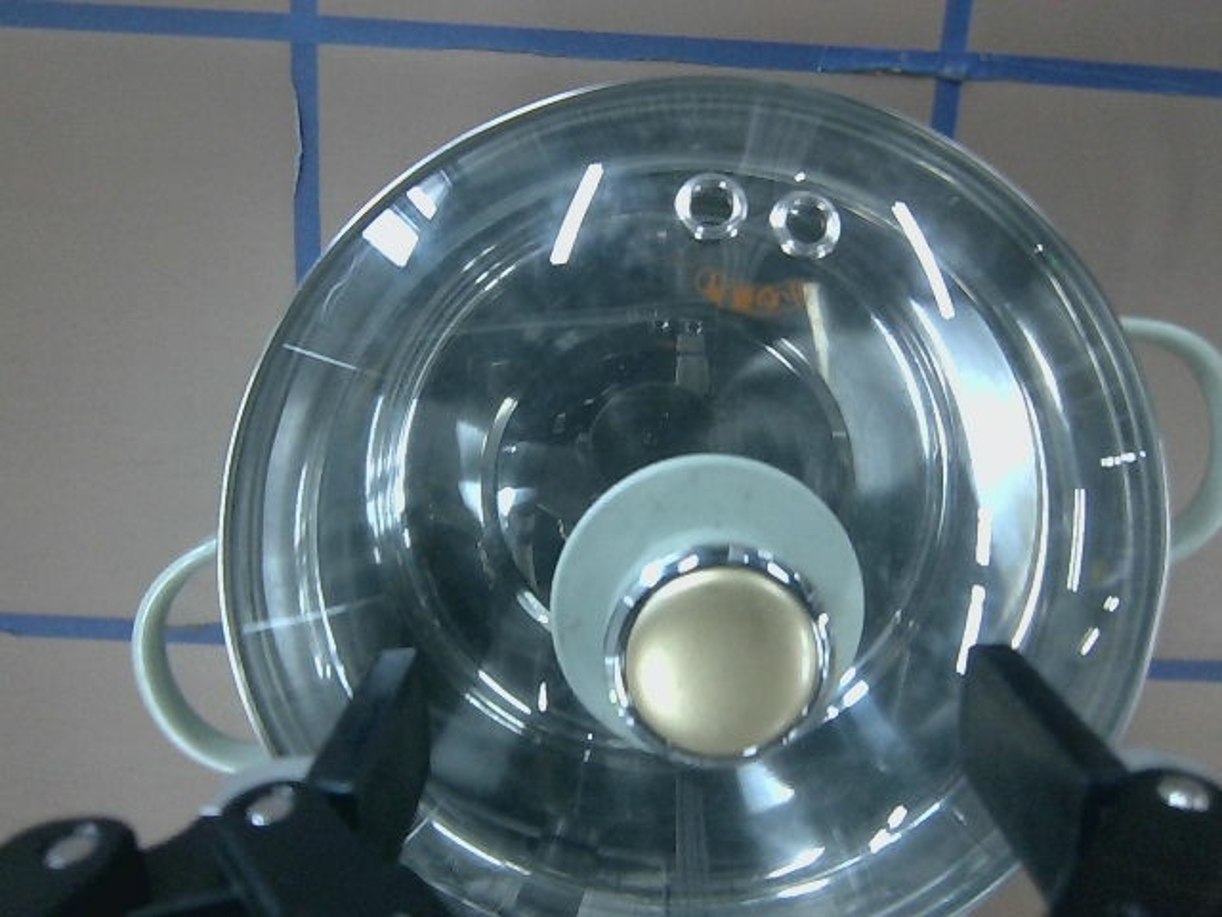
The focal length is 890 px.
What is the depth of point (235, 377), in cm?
35.3
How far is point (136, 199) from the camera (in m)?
0.339
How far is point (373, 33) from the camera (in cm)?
32.9
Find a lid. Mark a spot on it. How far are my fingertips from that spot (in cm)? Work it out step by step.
Where the fingertips would meet: pixel (691, 672), depth ≈ 15.9 cm
Lid: pixel (888, 400), depth ≈ 28.4 cm
Forward = object depth − fingertip depth = 28.4 − 15.9 = 12.5 cm
Right of the fingertips ≈ 7.2 cm
Down from the fingertips ≈ -5.6 cm
Distance = √(forward² + right² + down²) = √(12.5² + 7.2² + (-5.6)²) = 15.5 cm
